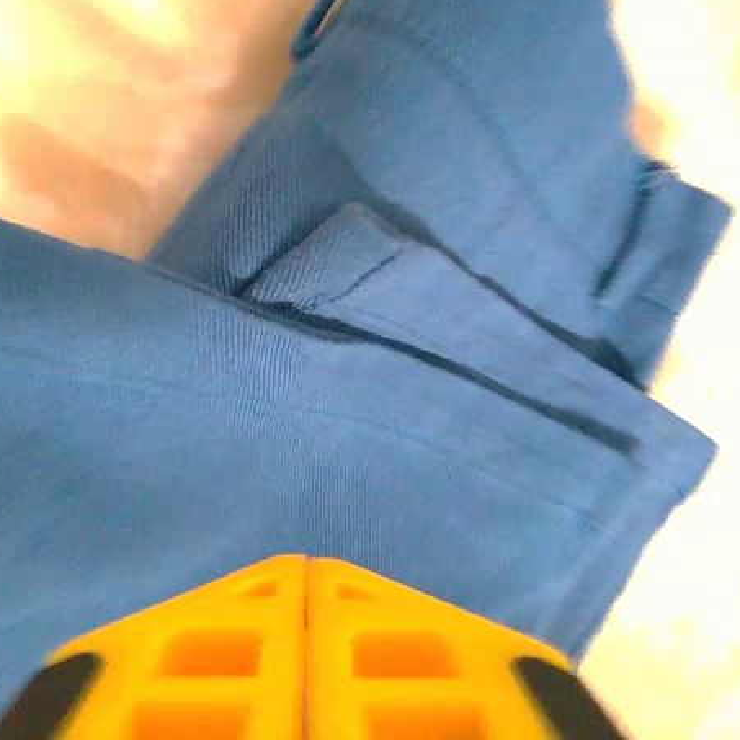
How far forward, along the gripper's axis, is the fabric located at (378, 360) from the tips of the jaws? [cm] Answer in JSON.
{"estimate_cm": 8.4}

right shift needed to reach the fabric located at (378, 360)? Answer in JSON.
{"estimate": true}

